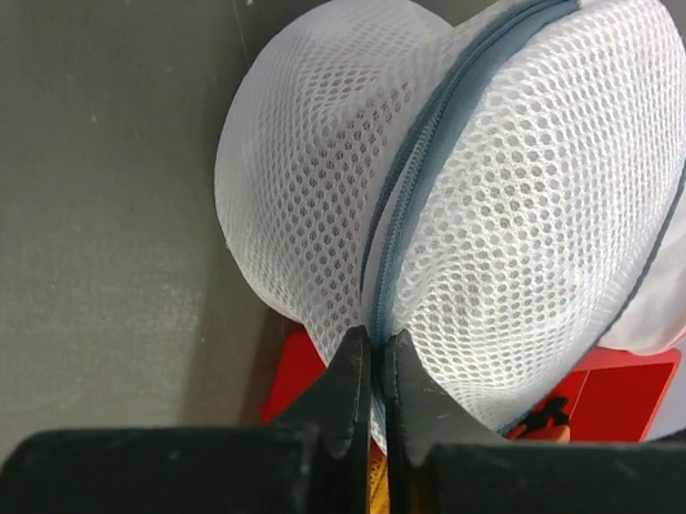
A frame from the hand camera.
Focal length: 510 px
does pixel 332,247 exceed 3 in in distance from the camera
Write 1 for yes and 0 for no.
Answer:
1
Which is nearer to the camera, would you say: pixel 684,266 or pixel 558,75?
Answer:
Looks like pixel 558,75.
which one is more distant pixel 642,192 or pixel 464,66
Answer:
Pixel 642,192 is farther.
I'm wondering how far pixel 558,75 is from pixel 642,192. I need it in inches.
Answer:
~2.1 in
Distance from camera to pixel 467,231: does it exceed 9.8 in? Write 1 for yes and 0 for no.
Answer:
0
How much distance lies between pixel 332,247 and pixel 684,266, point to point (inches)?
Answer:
Roughly 11.1 in.
